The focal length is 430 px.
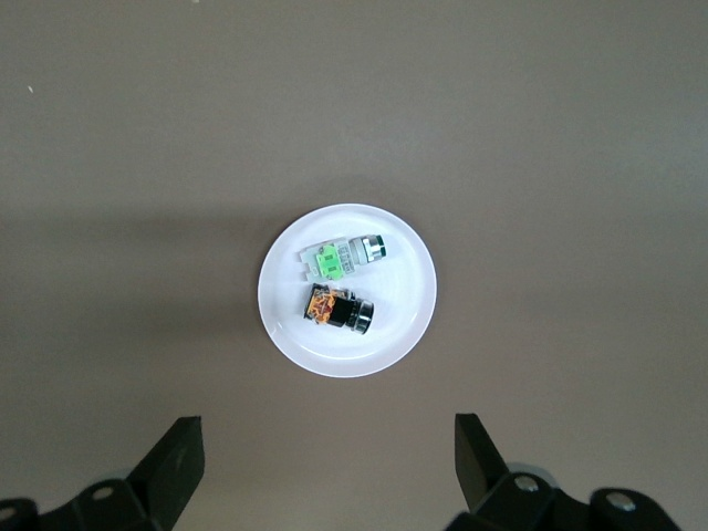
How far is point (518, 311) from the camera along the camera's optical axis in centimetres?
48.7

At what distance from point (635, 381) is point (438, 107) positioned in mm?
414

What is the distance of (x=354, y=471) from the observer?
1.635 feet

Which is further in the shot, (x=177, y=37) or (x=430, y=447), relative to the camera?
(x=430, y=447)

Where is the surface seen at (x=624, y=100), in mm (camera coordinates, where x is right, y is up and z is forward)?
(287, 179, 454)

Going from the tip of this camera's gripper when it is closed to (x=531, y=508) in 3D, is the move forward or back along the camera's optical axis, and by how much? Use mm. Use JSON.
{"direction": "back", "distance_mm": 69}

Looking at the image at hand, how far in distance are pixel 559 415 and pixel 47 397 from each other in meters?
0.574

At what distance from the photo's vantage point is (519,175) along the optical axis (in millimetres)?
455

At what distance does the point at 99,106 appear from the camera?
0.387 metres

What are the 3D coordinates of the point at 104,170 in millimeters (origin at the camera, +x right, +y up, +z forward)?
(-237, 91, 399)

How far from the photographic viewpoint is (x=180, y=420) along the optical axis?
0.472 ft

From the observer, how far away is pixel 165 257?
1.383 feet

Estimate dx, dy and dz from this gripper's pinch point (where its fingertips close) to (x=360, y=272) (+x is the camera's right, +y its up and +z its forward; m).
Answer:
(0.014, 0.054, 0.285)

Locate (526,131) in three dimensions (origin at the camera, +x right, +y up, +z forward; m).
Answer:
(0.178, 0.143, 0.447)

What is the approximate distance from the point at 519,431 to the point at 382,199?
0.330 m

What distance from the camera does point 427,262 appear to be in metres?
0.445

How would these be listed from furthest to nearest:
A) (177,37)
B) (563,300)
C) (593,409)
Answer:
(593,409), (563,300), (177,37)

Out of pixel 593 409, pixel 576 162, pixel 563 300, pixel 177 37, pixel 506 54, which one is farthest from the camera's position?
pixel 593 409

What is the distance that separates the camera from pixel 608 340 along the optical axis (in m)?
0.511

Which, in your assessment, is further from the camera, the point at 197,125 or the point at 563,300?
the point at 563,300

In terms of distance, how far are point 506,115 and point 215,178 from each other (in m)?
0.301

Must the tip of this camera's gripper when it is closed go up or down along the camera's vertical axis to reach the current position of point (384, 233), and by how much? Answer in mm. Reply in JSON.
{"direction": "up", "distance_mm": 94}

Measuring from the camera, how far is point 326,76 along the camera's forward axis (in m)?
0.409

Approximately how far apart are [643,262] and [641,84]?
0.198m

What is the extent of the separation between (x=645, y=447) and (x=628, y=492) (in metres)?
0.581

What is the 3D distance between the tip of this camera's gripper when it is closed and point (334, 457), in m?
0.364
